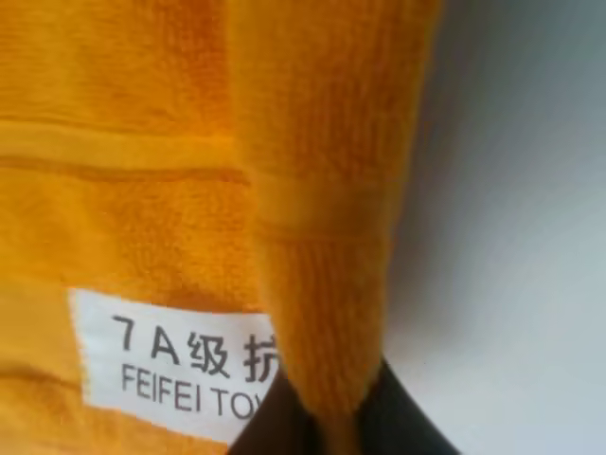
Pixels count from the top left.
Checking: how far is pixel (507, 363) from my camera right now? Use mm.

144 mm

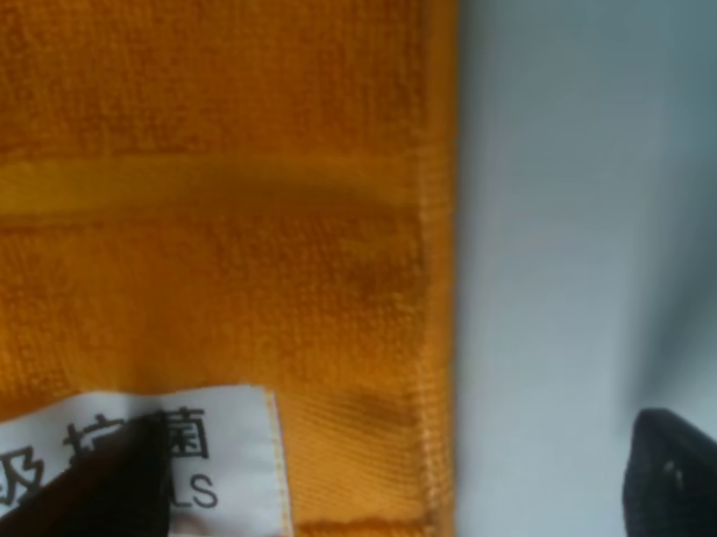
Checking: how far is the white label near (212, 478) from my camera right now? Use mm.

127 mm

